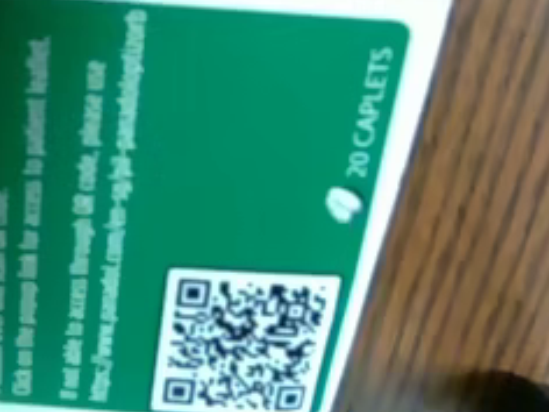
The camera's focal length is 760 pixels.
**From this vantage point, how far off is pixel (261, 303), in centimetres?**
Looks like 6.0 centimetres.

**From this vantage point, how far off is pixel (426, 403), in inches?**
Estimated at 4.2 inches.

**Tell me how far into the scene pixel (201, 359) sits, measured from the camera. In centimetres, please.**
The camera is 6.2 centimetres from pixel (201, 359).

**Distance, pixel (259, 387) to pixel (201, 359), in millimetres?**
Best guess: 6 millimetres.

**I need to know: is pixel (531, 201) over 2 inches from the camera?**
Yes.

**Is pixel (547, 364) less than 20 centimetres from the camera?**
Yes.

